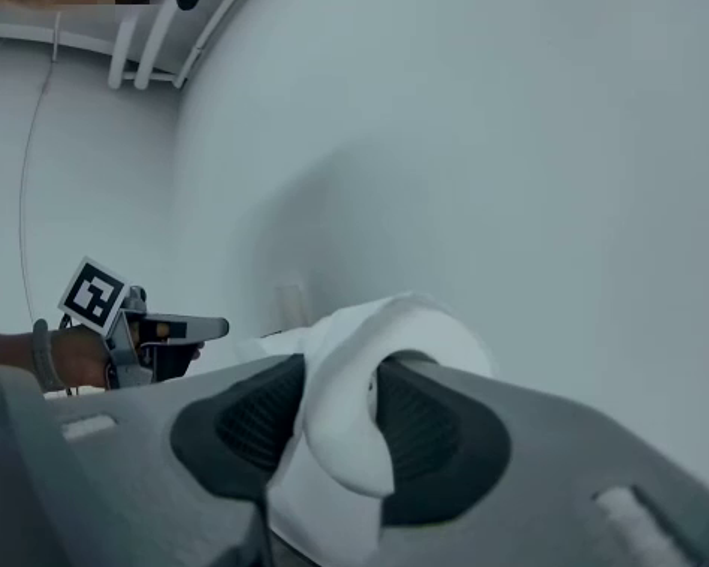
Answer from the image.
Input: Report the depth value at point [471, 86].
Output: 201 millimeters
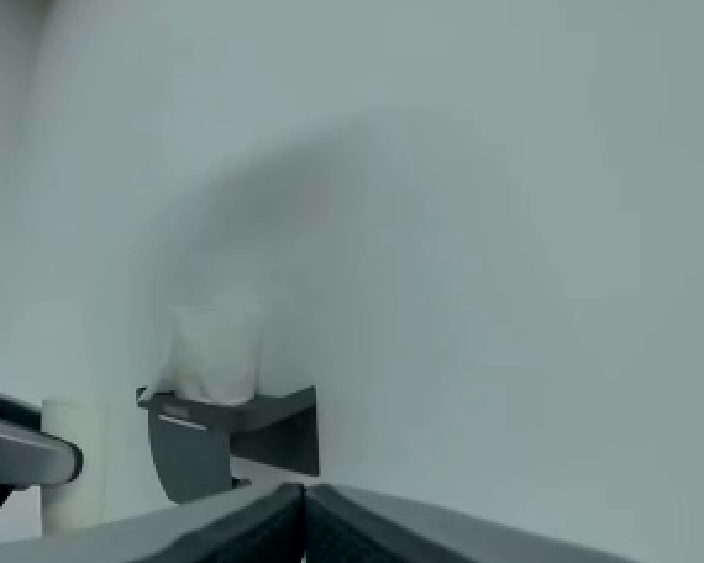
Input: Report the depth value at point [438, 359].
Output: 320 millimeters
